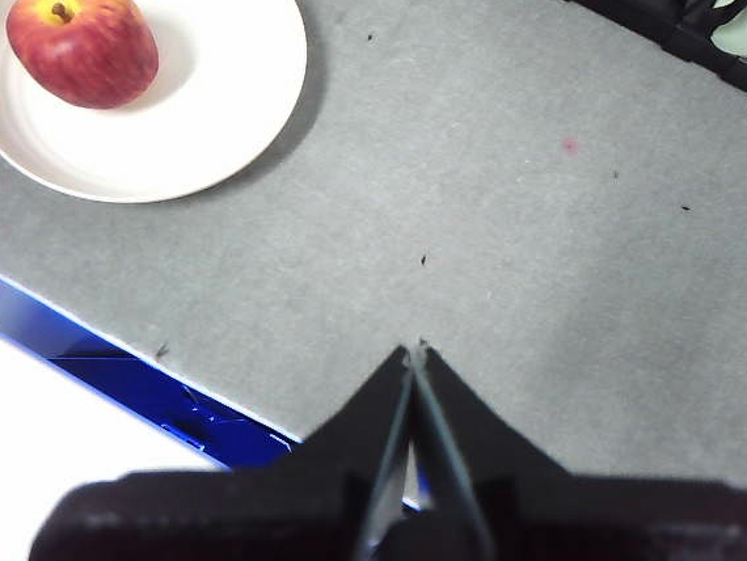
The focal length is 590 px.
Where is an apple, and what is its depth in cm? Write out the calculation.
Location: (81, 39)
Endpoints: (35, 78), (135, 5)
Apparent size = sqrt((135 - 35)**2 + (78 - 5)**2) = 124 px
Real size ~ 6.7 cm
Distance = focal length * real size / apparent size = 590 * 6.7 / 124 = 31.9 cm
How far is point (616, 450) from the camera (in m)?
0.357
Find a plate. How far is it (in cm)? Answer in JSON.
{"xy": [214, 76], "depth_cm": 39.1}
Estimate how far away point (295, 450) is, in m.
0.084
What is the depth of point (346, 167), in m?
0.386
